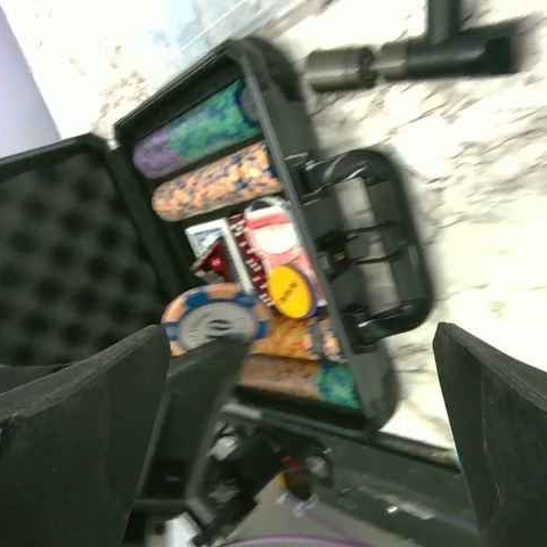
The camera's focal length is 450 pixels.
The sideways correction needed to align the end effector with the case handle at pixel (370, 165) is 4.1 centimetres right.
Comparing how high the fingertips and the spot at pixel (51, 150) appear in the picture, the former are lower.
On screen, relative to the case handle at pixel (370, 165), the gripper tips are lower.
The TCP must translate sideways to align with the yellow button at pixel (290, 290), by 1.8 centimetres left.
